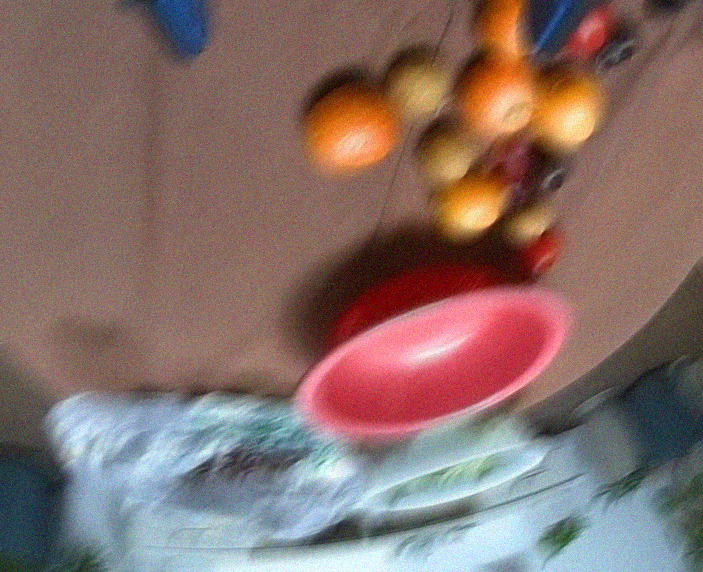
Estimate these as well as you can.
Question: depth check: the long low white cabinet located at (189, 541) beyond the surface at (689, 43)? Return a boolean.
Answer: true

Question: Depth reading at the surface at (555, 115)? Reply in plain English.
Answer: About 19.3 centimeters from the camera.

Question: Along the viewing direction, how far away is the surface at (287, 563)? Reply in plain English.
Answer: The camera is 183.3 centimeters from the surface at (287, 563).

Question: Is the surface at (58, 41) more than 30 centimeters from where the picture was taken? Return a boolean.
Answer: false

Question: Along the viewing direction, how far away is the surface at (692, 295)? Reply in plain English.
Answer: The surface at (692, 295) sits about 163.9 centimeters away.

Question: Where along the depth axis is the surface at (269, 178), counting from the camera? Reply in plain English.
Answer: Looks like 22.5 centimeters.

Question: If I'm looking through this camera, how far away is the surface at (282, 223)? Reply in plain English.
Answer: It's roughly 24.9 centimeters from the lens.

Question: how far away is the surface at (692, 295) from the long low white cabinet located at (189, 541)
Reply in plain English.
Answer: They're about 235.1 centimeters apart.

